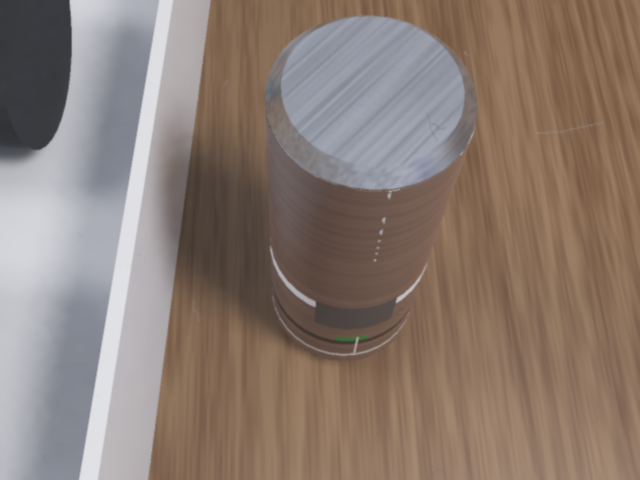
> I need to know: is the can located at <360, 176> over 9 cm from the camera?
yep
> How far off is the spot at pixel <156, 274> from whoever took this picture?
28.4 cm
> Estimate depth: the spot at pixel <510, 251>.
33.3 cm
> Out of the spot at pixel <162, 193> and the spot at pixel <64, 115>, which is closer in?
the spot at pixel <162, 193>
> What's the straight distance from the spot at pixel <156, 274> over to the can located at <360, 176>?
11.6 cm
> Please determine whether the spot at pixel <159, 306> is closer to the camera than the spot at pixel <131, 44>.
yep
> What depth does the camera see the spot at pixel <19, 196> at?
33.3 cm
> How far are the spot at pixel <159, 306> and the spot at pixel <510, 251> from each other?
14.1 cm
